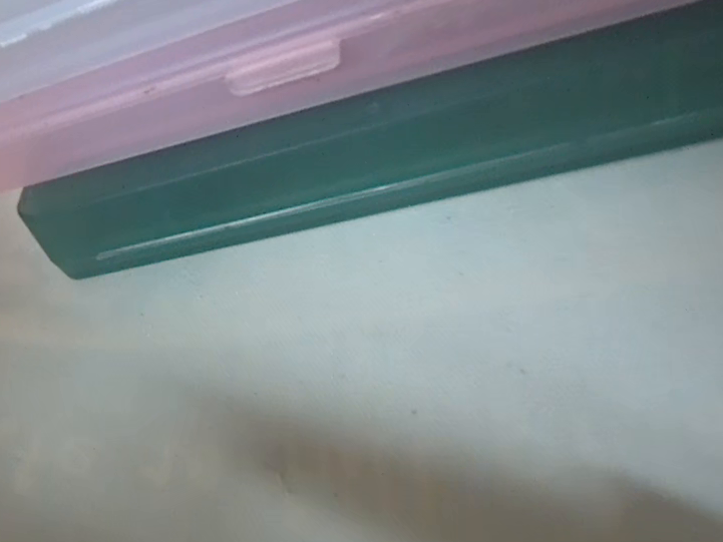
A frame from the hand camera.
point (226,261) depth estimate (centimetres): 18.9
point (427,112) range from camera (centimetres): 17.1
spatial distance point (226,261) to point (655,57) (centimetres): 10.9
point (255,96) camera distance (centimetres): 18.2
